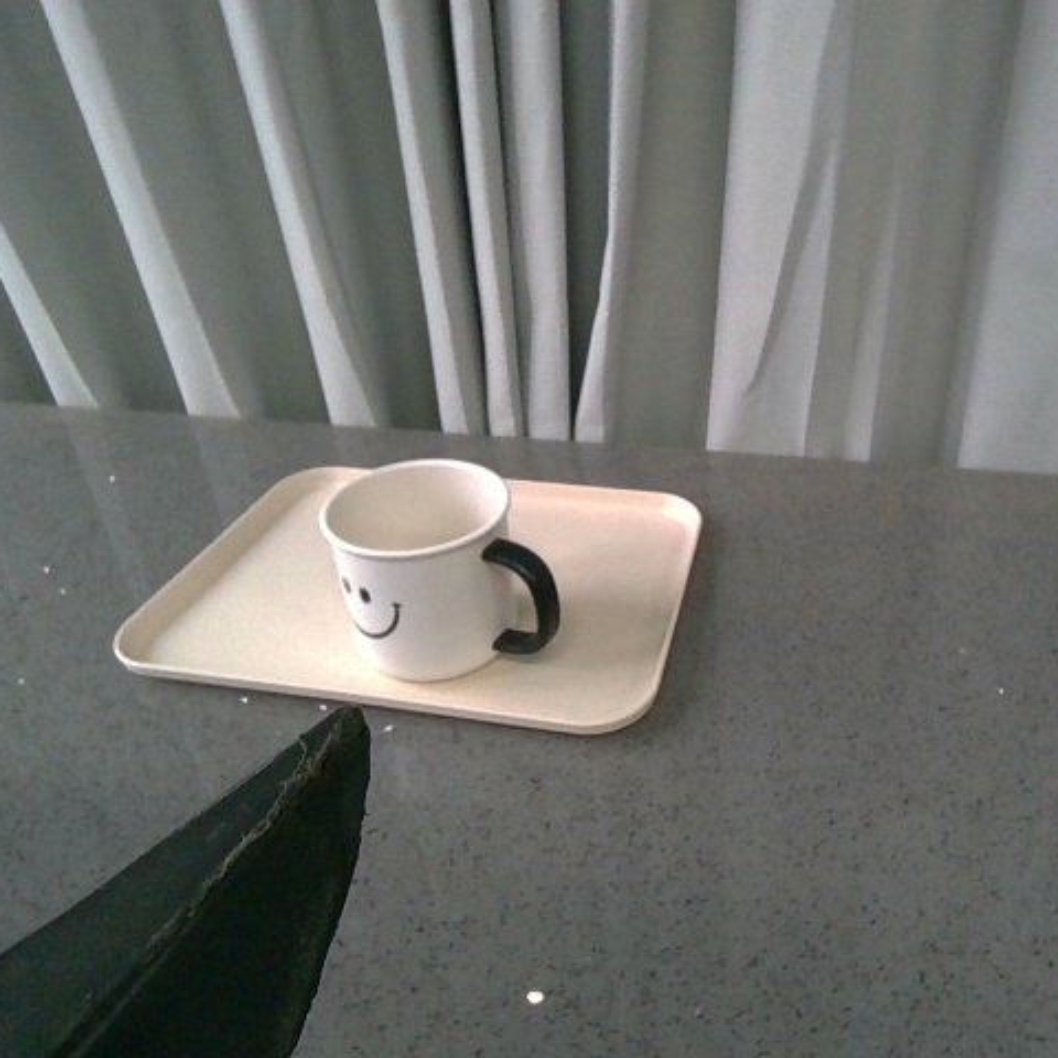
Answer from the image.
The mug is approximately 4 inches in width.
